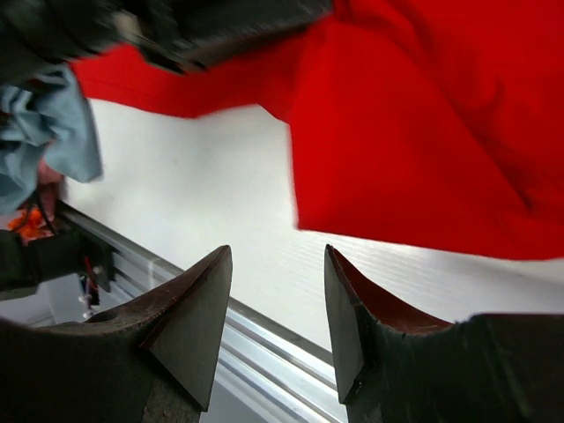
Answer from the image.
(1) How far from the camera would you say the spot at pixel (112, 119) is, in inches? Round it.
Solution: 15 inches
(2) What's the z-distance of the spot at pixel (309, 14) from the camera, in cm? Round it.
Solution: 17 centimeters
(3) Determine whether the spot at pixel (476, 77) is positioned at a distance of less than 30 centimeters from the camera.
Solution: yes
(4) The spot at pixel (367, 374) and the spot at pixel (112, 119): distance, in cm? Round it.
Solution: 41 centimeters
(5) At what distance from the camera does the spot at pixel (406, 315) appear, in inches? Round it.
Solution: 3 inches
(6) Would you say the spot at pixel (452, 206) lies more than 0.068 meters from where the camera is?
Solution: yes
